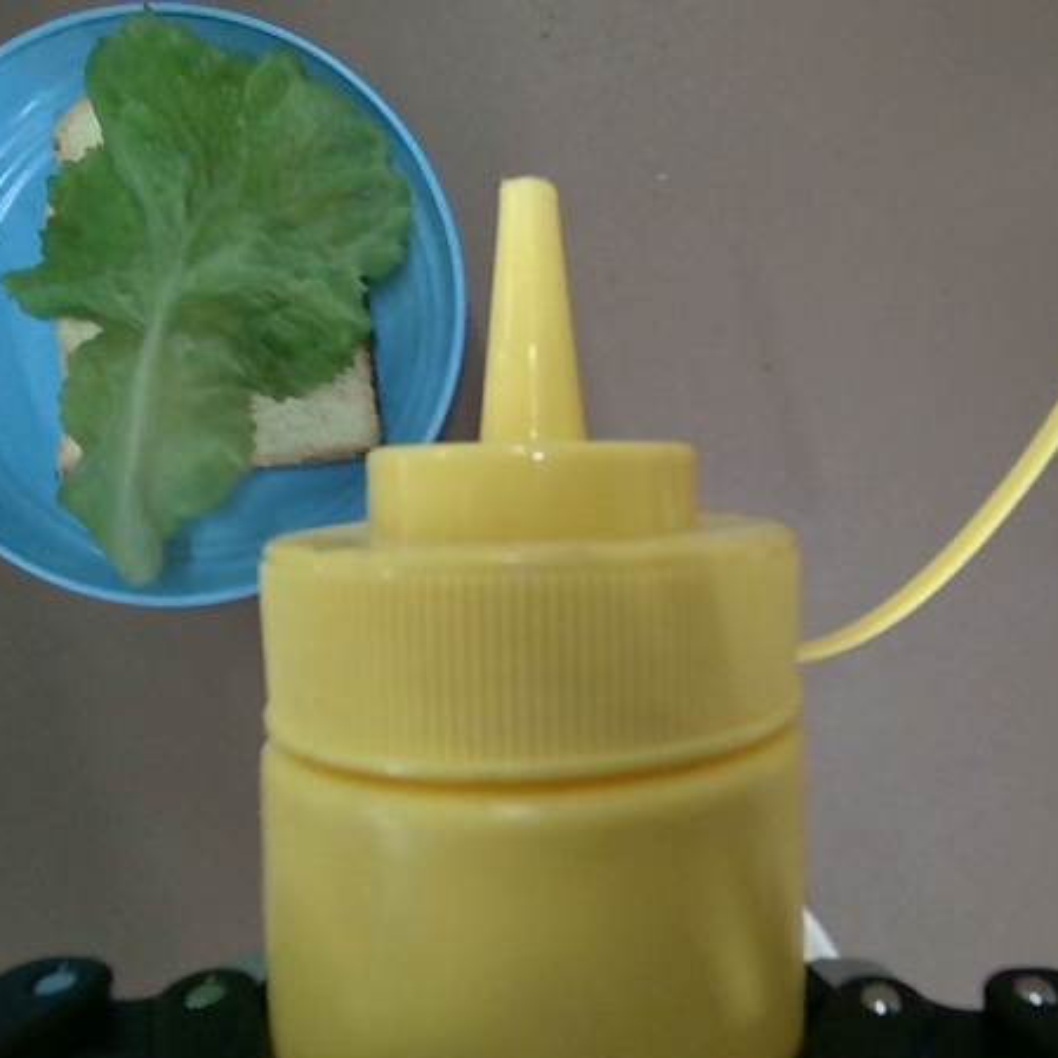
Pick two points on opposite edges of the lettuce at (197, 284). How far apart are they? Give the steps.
Actual size ≈ 16.7 cm
Opposite edges: (97, 542), (288, 52)
Apparent size = √((288 - 97)² + (542 - 52)²) = 526 px
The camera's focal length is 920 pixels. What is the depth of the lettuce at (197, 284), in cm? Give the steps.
Distance = focal length × actual size / apparent size = 920 × 16.7 / 526 = 29.2 cm
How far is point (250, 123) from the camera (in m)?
0.287
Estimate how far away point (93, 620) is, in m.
0.326
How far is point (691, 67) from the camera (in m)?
0.325
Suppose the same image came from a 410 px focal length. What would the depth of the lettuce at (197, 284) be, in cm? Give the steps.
Distance = focal length × actual size / apparent size = 410 × 16.7 / 526 = 13.0 cm
